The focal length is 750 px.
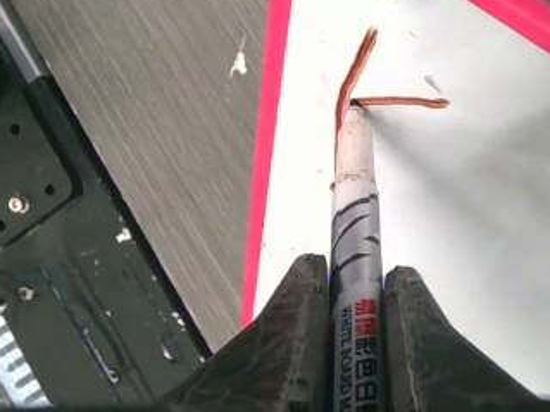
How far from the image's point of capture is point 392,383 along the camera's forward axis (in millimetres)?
105

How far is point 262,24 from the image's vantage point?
1.267 ft

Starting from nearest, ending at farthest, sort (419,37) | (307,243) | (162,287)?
(419,37)
(307,243)
(162,287)

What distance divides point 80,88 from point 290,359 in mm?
365

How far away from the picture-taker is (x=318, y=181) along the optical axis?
20.8 centimetres

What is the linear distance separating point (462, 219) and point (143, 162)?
26.9cm

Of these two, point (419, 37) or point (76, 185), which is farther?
point (76, 185)

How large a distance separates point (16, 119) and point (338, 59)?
0.310 m

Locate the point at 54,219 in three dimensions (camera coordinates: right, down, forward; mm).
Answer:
(-124, 8, 446)

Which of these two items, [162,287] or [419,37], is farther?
[162,287]

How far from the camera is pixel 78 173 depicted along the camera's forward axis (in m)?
0.436

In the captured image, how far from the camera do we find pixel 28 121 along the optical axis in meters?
0.436

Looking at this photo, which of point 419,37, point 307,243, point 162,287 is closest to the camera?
point 419,37

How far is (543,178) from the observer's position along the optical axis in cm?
15.3

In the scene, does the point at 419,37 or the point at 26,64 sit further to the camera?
the point at 26,64

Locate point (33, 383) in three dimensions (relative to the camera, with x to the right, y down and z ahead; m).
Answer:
(-0.140, 0.105, 0.464)

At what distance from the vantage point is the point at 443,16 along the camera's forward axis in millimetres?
143

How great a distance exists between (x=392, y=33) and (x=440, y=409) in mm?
98

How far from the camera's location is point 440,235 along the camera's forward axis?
19.1cm

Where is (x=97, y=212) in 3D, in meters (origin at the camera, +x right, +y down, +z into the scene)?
(-0.097, 0.004, 0.436)

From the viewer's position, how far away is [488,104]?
5.88 inches

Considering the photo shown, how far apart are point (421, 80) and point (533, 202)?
0.037m

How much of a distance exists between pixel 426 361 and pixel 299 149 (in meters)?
0.119
